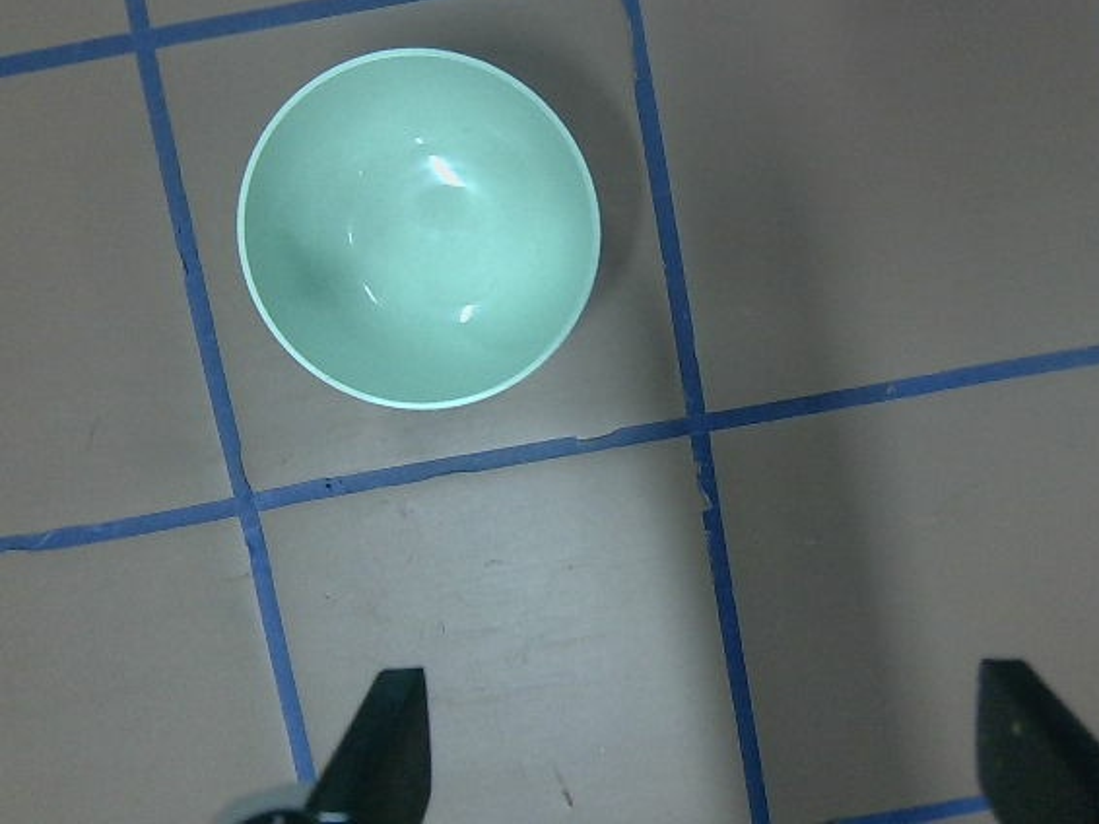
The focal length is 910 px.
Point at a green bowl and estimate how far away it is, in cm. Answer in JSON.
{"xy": [420, 212], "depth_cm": 45.0}
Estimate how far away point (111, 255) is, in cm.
46.2
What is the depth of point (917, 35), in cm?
44.8
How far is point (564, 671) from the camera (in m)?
0.495
